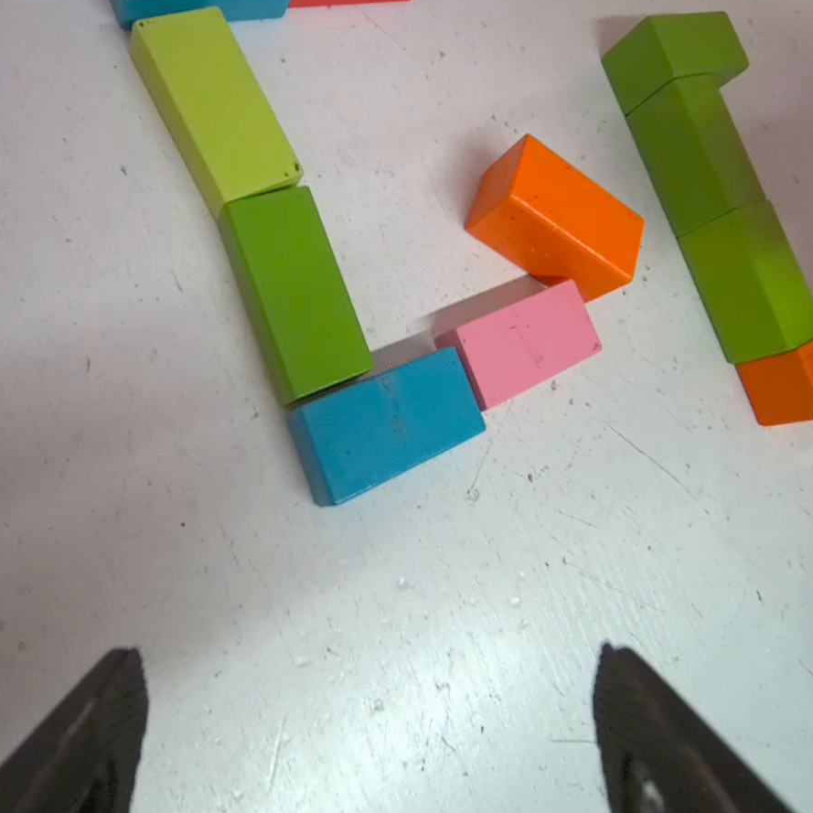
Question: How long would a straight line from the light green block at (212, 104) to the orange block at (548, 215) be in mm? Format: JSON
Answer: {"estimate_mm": 120}

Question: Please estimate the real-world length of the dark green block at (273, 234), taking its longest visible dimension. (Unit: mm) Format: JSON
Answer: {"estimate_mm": 60}

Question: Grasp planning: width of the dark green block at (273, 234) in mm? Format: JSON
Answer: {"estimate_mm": 31}

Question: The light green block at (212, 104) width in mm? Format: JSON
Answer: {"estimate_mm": 32}

